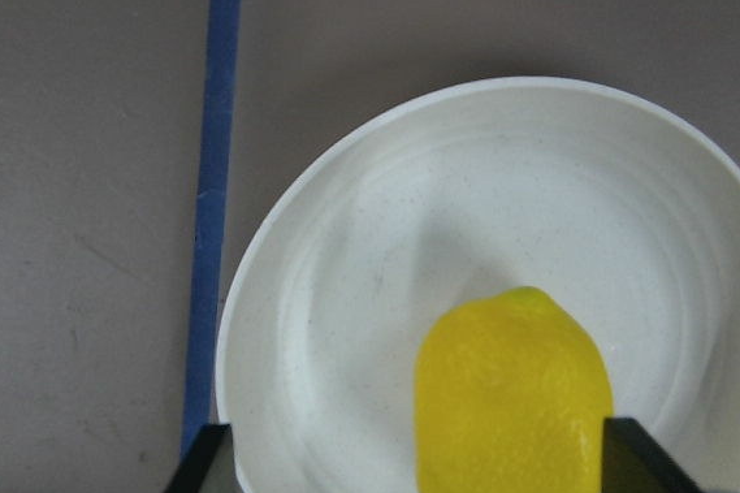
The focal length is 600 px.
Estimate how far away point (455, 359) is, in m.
0.180
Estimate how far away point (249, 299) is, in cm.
20.0
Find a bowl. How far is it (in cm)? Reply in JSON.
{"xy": [570, 189], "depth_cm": 21.5}
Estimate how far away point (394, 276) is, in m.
0.219
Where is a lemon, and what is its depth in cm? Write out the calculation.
Location: (513, 384)
Opposite edges: (415, 407), (611, 407)
Size in the image = 611 - 415 = 196 px
Physical size ≈ 5.8 cm
Distance from the camera = focal length · physical size / size in the image = 600 · 5.8 / 196 = 17.8 cm
